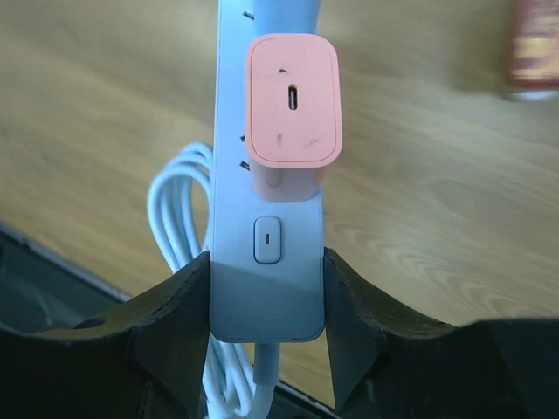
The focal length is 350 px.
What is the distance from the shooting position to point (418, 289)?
311 mm

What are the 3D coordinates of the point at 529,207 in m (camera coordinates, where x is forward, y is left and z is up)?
(0.270, -0.196, 0.004)

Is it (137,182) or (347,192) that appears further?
(137,182)

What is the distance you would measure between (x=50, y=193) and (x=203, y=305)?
37.2 centimetres

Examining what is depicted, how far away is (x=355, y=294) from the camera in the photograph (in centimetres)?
9.3

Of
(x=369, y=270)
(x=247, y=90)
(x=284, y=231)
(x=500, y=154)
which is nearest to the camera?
(x=247, y=90)

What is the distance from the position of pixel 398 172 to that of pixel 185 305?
0.777ft

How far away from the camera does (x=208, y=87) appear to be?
12.29 inches

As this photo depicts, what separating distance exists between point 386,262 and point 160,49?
28.4cm

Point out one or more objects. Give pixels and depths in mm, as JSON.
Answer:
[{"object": "power strip", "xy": [229, 105], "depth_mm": 138}]

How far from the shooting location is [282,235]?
5.08 inches

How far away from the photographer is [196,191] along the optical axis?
345mm

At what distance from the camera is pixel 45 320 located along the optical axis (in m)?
0.454

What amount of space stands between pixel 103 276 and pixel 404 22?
1.325 ft

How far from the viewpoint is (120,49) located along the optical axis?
324 millimetres

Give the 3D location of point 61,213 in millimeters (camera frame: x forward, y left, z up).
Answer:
(398, 256, -2)

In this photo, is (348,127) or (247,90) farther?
(348,127)

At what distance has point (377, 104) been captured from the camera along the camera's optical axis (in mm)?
279
